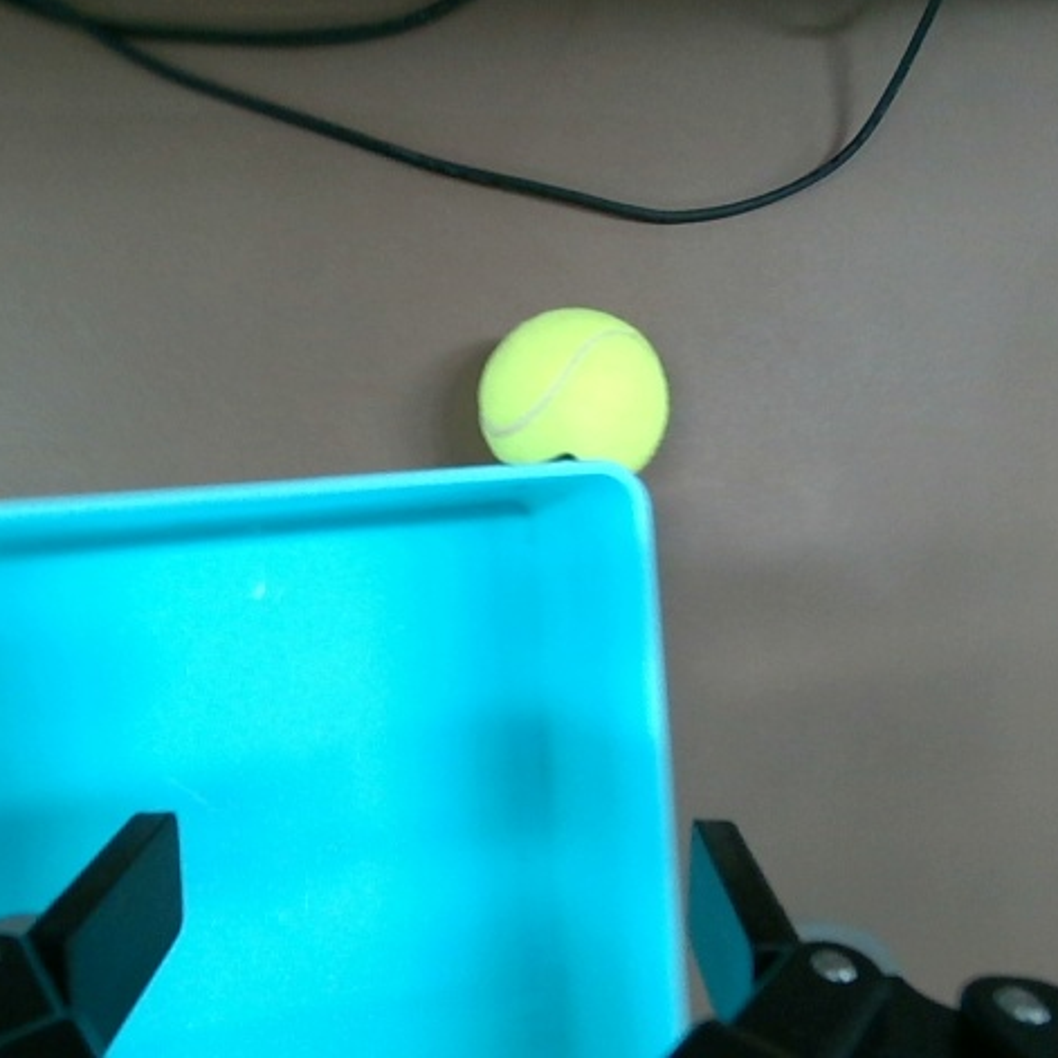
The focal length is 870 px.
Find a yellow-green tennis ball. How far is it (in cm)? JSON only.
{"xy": [571, 385], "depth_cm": 29.8}
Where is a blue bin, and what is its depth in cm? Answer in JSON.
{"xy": [382, 686], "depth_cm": 33.1}
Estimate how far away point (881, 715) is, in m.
0.374
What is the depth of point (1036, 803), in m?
0.389
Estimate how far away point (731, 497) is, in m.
0.360
